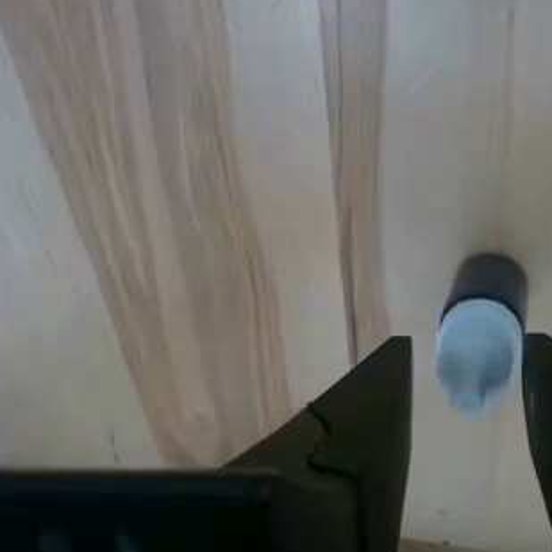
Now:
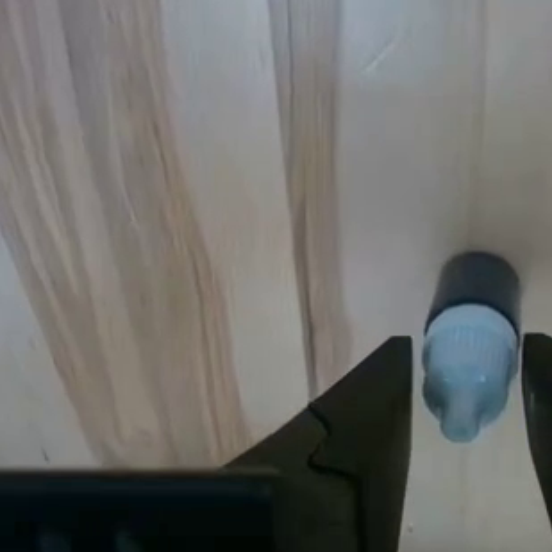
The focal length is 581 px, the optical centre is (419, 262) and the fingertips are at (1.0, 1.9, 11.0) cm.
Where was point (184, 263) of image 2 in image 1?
[242, 262]
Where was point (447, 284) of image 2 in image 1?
[461, 281]
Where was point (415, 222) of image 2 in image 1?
[446, 222]
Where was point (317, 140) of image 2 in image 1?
[362, 151]
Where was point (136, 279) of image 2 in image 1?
[198, 277]
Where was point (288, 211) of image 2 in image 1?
[336, 215]
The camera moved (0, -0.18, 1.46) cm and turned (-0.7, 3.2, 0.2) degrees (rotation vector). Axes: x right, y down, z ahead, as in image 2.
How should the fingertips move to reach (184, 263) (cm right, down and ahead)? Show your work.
In image 1: (242, 262)
Lens distortion: small
With the camera's turn undone = (242, 262) rotated by (0.7, -3.2, -0.2) degrees = (206, 256)
Parallax in x = 206 - 184 = 22 px
Pixels from centre = 206 - 419 = -213 px
Depth = (focal length * move right - pixels from centre * move ahead) / parallax = (581 * 0 - (-213) * 1.46) / 22 = (0 - (-310.98)) / 22 = 310.98 / 22 = 14.1 cm
Right of the camera = (x - centre x) * depth / focal length = (184 - 419) * 14.1 / 581 = -5.7 cm
Down from the camera = (y - centre y) * depth / focal length = (263 - 262) * 14.1 / 581 = 0.0 cm
From the fingertips = (right, down, depth) - fingertips = (-5.7, 0.0, 14.1) - (1.0, 1.9, 11.0) = (-6.7, -1.9, 3.1) cm
Between the fingers? no
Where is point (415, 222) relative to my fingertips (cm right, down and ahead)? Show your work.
In image 1: (446, 222)
Lens distortion: small
With the camera's turn undone = (446, 222) rotated by (0.7, -3.2, -0.2) degrees = (413, 215)
Parallax in y = 215 - 222 = -7 px, too small to triangulate
Depth by eye ≈ 13.1 cm
Right of the camera = (x - centre x) * depth / focal length = (415 - 419) * 13.1 / 581 = -0.1 cm
Down from the camera = (y - centre y) * depth / focal length = (222 - 262) * 13.1 / 581 = -0.9 cm
From the fingertips = (right, down, depth) - fingertips = (-0.1, -0.9, 13.1) - (1.0, 1.9, 11.0) = (-1.1, -2.8, 2.1) cm
Between the fingers? no
